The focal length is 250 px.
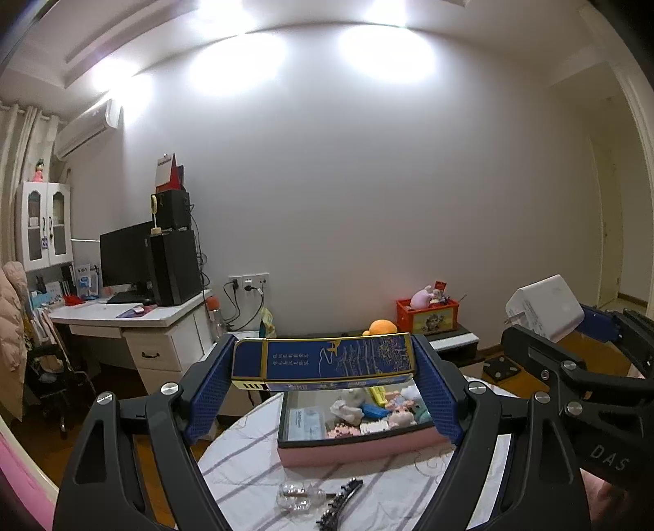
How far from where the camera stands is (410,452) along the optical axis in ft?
0.891

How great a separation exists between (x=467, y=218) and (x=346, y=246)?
2.667 ft

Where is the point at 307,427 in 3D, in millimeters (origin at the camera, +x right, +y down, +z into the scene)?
(-19, 233, 318)

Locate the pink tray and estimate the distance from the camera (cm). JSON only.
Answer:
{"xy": [356, 449], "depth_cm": 26.7}

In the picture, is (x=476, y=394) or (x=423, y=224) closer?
(x=476, y=394)

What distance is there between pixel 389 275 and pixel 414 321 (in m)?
0.314

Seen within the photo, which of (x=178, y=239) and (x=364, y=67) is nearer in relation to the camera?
(x=178, y=239)

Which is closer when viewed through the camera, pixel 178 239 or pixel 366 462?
pixel 366 462

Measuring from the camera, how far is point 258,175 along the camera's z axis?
4.334 ft

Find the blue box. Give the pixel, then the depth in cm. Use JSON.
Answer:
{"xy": [323, 360], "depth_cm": 9.6}

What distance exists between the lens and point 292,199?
4.418 feet

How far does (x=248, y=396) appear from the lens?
3.630 feet

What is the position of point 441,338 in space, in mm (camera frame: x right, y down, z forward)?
(633, 368, 1179)

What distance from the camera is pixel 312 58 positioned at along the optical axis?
47.50 inches

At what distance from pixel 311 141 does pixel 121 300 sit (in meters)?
1.494

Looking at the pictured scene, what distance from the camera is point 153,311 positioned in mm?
990

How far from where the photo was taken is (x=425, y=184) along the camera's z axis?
4.430 feet

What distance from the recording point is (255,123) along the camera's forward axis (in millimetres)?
1272

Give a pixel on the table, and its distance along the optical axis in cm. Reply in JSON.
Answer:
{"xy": [254, 445], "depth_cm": 31.0}

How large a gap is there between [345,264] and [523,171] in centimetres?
156.8
